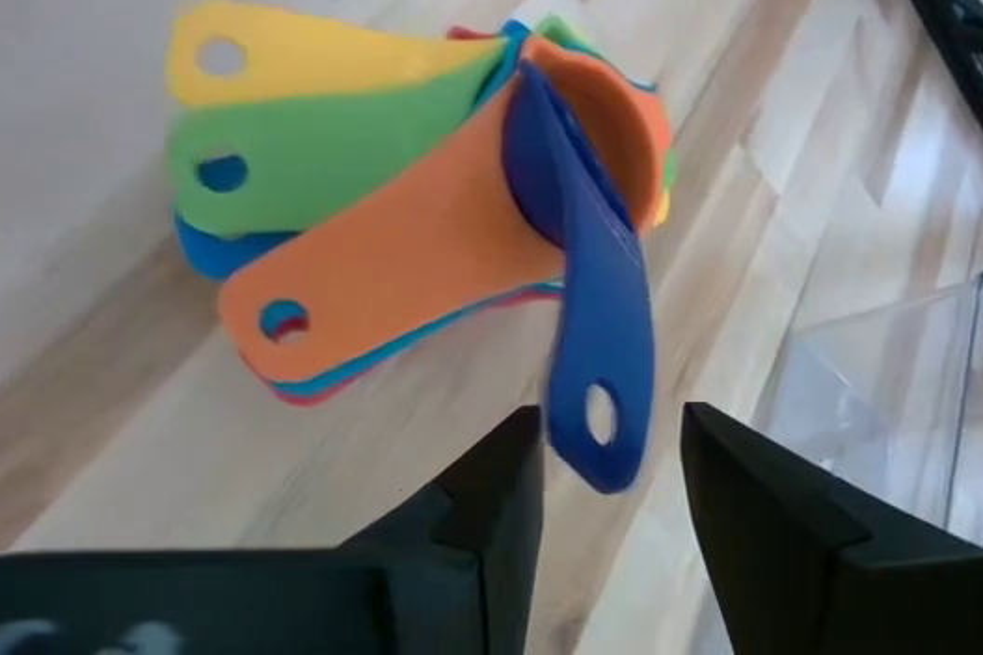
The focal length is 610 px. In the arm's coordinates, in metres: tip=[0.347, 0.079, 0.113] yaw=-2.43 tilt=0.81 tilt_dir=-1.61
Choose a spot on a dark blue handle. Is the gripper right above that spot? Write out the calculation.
Dark blue handle: at (619, 320)
Going straight down, the gripper lands at: (612, 431)
Error right in the picture ≈ 0.003 m
Error up in the picture ≈ 0.020 m
Picture right, in the arm's axes = (cos(yaw), sin(yaw)) = (cos(-2.43), sin(-2.43)) = (-0.757, -0.653)
Picture up, in the arm's axes = (-sin(yaw), cos(yaw)) = (0.653, -0.757)
Move = error right × picture right + error up × picture up = 0.003 × (-0.757, -0.653) + 0.020 × (0.653, -0.757) = (0.011, -0.017) m
New position = tip + move = (0.347, 0.079) + (0.011, -0.017) = (0.358, 0.062) m
Length of the move = √(0.011² + (-0.017)²) = 0.02025 m
Lined up (within 0.02 m)? 0.02025 ≥ 0.02, so no
